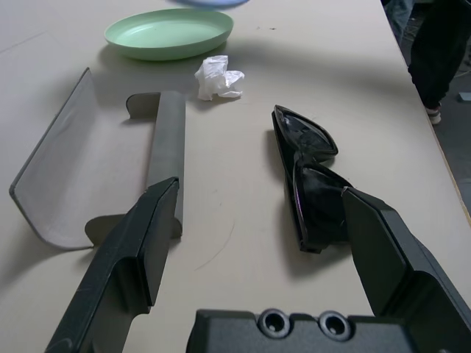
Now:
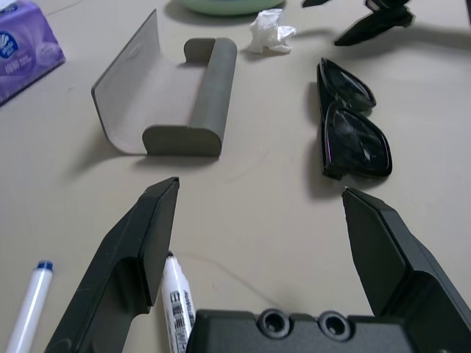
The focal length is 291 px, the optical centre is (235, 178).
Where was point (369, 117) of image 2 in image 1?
[333, 167]
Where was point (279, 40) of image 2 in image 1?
[228, 86]
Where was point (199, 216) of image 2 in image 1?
[166, 325]
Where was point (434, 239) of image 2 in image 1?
hidden
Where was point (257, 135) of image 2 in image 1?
[220, 203]
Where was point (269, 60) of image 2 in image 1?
[220, 107]
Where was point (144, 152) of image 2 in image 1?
[90, 245]
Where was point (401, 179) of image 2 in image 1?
hidden
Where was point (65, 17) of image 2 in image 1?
out of view
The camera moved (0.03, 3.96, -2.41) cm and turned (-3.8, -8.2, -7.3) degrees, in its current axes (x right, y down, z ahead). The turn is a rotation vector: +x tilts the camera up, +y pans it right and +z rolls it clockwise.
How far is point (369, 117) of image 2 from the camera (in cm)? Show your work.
In image 1: (333, 167)
Lens distortion: small
With the camera's turn undone = (333, 167) rotated by (3.8, 8.2, 7.3) degrees = (384, 162)
Disparity in y = 162 − 117 = 45 px
Pixels from centre = 162 − 178 = -16 px
Depth = (focal length × move down − pixels from centre × move ahead) / disparity = (291 × 3.96 − (-16) × (-2.41)) / 45 = (1152.36 − 38.56) / 45 = 1113.8 / 45 = 24.8 cm
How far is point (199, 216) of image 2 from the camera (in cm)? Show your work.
In image 1: (166, 325)
Lens distortion: small
With the camera's turn undone = (166, 325) rotated by (3.8, 8.2, 7.3) degrees = (194, 291)
Disparity in y = 291 − 216 = 75 px
Pixels from centre = 291 − 178 = 113 px
Depth = (focal length × move down − pixels from centre × move ahead) / disparity = (291 × 3.96 − 113 × (-2.41)) / 75 = (1152.36 − (-272.33)) / 75 = 1424.69 / 75 = 19.0 cm
